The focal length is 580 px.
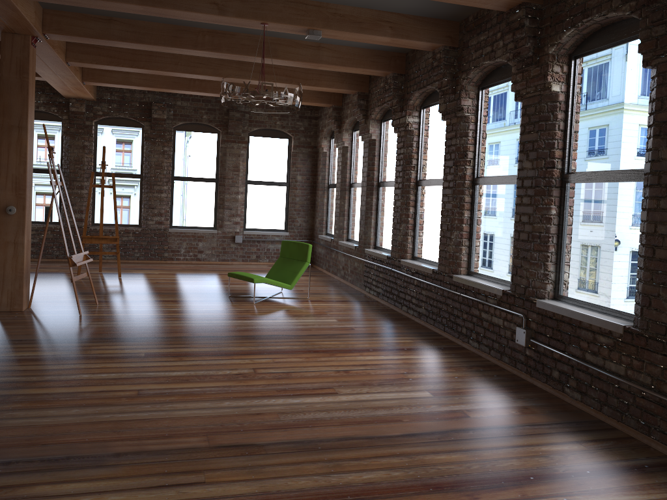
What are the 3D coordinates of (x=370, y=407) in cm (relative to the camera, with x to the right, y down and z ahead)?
(26, 128, 402)

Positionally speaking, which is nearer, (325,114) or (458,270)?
(458,270)

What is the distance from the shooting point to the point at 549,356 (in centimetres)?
460

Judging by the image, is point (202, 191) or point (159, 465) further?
point (202, 191)

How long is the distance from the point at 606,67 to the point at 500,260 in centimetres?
203

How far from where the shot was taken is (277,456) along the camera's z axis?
3.19 m

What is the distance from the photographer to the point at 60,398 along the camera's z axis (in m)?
3.89

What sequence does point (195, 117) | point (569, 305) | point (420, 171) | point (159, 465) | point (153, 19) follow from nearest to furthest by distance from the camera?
point (159, 465) → point (569, 305) → point (153, 19) → point (420, 171) → point (195, 117)

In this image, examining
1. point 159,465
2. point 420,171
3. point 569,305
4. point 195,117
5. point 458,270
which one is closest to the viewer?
point 159,465

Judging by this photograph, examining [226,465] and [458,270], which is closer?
[226,465]

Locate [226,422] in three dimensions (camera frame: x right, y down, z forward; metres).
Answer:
(-0.67, 1.25, 3.62)

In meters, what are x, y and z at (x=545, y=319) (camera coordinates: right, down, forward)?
(1.71, 0.78, 4.65)

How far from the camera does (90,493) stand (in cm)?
271

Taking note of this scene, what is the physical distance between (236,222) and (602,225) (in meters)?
8.58

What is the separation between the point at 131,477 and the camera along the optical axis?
2.88 metres

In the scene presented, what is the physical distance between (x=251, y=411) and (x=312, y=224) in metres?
8.60

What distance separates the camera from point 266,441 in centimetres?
338

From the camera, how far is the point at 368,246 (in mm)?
9038

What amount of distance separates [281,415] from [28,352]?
8.34ft

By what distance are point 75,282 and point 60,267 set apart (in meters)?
1.80

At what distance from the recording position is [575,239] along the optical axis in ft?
15.1

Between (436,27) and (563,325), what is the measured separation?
3.37m

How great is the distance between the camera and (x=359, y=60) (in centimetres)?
740
